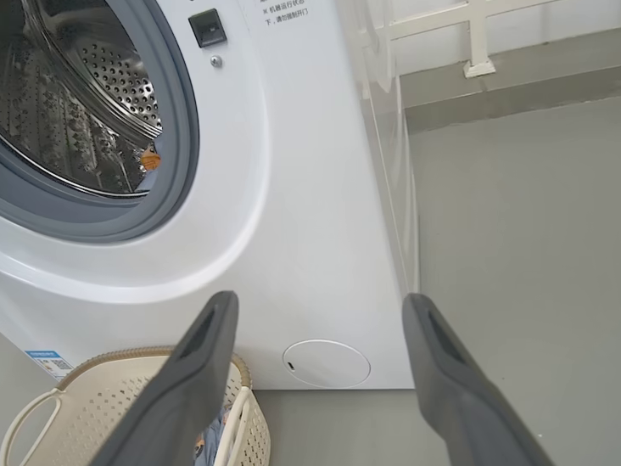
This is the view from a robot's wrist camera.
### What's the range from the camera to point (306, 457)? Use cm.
49.8 centimetres

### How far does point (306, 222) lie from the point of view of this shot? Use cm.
36.2 centimetres

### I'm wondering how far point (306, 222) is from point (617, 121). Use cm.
79.0 centimetres

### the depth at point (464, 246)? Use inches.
26.9 inches

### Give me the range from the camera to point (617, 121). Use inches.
31.9 inches

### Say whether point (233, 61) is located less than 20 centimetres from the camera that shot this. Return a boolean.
false

